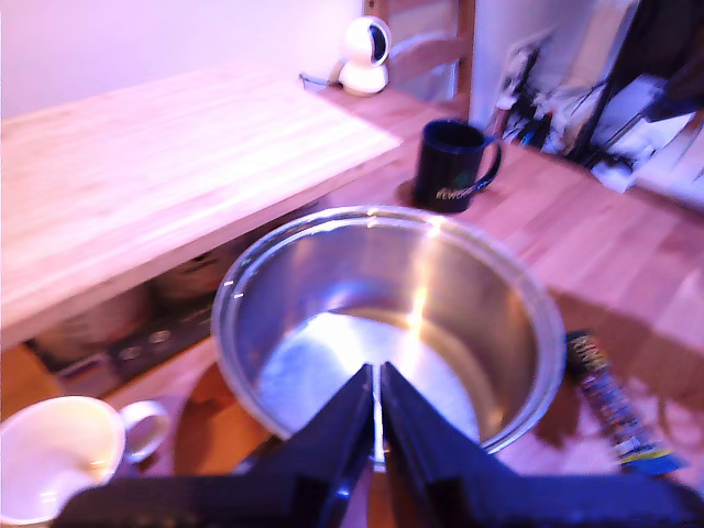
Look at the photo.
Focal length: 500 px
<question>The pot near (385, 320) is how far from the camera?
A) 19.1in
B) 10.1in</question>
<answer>A</answer>
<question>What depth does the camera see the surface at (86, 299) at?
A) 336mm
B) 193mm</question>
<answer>A</answer>
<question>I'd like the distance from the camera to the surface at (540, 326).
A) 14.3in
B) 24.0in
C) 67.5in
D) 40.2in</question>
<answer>A</answer>
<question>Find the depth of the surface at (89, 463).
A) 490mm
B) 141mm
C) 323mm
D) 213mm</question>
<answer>C</answer>
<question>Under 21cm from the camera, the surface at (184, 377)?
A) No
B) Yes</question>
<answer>A</answer>
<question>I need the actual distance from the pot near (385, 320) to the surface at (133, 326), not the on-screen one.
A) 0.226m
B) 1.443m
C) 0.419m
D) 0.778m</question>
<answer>A</answer>
